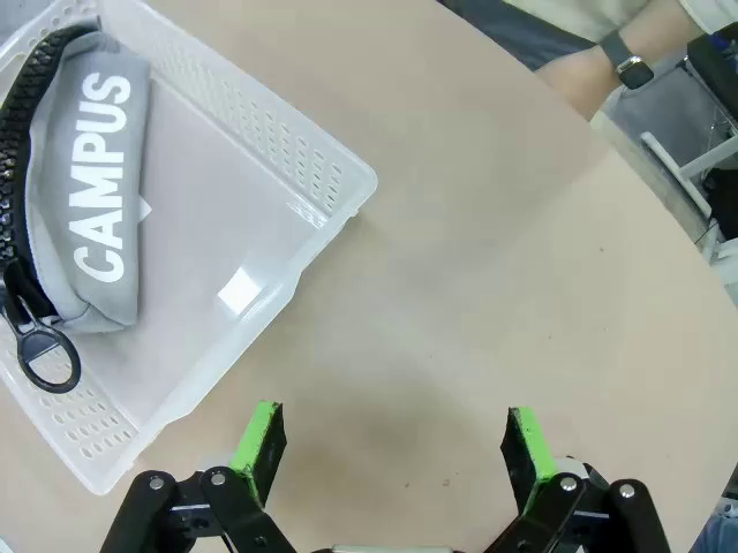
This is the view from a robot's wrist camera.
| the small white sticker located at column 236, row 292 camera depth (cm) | 26 |
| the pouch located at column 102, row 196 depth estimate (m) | 0.23 |
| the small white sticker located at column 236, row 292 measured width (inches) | 1 |
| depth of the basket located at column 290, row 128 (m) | 0.21 |
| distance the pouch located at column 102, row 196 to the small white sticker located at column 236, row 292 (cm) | 11 |
